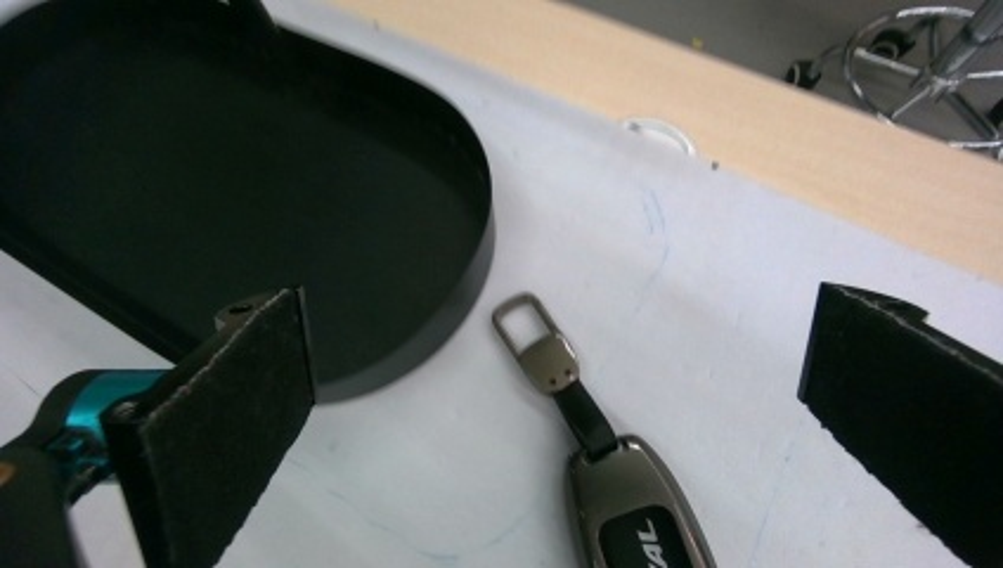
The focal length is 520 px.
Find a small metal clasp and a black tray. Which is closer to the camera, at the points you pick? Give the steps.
Small metal clasp: at (547, 360), depth ≈ 19.7 cm
Black tray: at (230, 164), depth ≈ 25.5 cm
Compare the depths: 19.7 < 25.5
Closer: small metal clasp
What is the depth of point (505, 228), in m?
0.23
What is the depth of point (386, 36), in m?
0.29
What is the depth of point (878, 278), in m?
0.21
